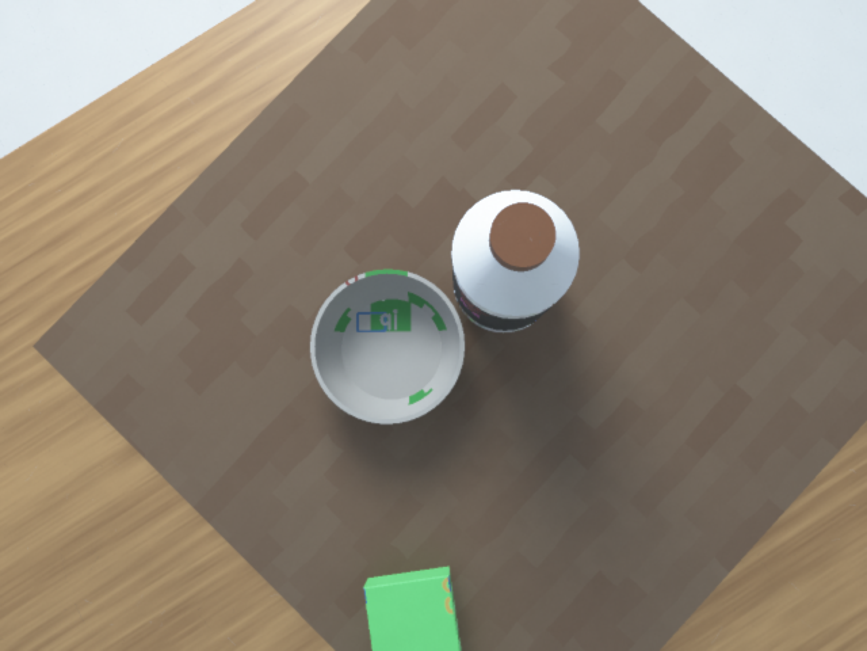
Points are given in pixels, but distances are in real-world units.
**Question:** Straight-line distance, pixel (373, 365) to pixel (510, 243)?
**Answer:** 17 cm

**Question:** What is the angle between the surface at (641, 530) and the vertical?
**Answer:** 90 degrees

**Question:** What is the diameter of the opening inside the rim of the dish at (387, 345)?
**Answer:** 9 cm

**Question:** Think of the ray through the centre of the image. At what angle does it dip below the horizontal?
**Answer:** 84 degrees

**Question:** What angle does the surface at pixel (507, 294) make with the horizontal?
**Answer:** 56 degrees

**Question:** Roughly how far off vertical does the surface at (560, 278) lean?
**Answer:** 34 degrees

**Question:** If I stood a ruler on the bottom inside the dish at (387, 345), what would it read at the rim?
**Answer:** 3 cm

